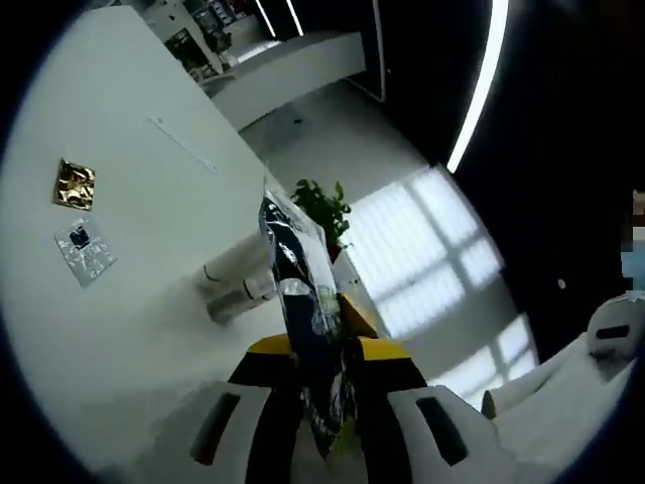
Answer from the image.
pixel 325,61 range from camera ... 215 centimetres
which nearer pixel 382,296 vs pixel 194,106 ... Pixel 194,106
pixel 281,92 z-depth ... 240 centimetres
